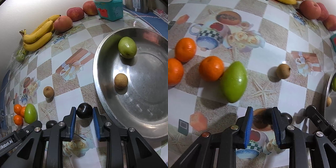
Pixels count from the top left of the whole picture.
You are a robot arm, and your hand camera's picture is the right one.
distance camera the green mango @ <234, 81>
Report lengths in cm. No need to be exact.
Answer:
11 cm.
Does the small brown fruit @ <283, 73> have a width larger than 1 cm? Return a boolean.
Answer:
True
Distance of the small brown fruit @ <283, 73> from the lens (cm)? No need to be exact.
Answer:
15 cm.
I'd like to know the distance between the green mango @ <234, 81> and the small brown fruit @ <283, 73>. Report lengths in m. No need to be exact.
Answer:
0.08 m.
